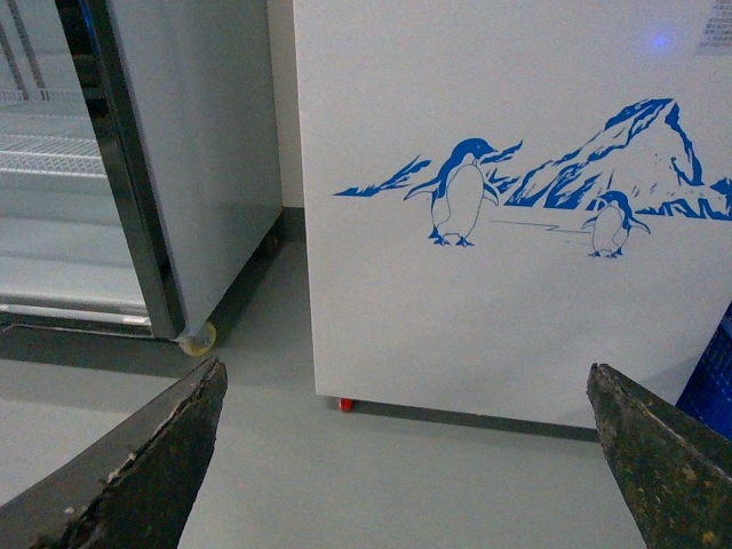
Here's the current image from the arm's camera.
The depth of pixel <178, 399> is 82mm.
The image puts pixel <460, 287> at a depth of 569mm.
Seen from the camera, pixel <643, 421> lies at a depth of 82mm.
The distance of pixel <460, 287> from pixel <709, 211> is about 273mm.
Pixel <643, 421> and pixel <622, 247> are 494mm apart.
The straight-line distance between pixel <211, 408> and pixel <178, 399> is 11mm.
The camera depth at pixel <709, 211> is 473mm.
